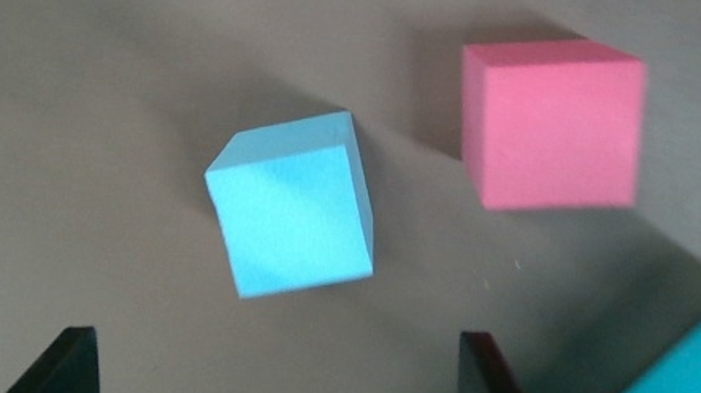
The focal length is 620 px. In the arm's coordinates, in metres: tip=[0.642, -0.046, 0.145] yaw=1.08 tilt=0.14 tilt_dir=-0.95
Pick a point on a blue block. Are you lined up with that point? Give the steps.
Blue block: pixel (292, 202)
Where the gripper would land: (309, 214)
Error right in the image ≈ -0.006 m
Error up in the image ≈ 0.006 m
Image right, in the arm's axes = (cos(yaw), sin(yaw)) = (cos(1.08), sin(1.08)) = (0.471, 0.882)
Image up, in the arm's axes = (-sin(yaw), cos(yaw)) = (-0.882, 0.471)
Move = error right × image right + error up × image up = -0.006 × (0.471, 0.882) + 0.006 × (-0.882, 0.471) = (-0.008, -0.002) m
Target = tip + move = (0.642, -0.046) + (-0.008, -0.002) = (0.634, -0.048) m
Distance to move = √((-0.008)² + (-0.002)²) = 0.008 m
Lined up (within 0.02 m)? 0.008 < 0.02, so yes
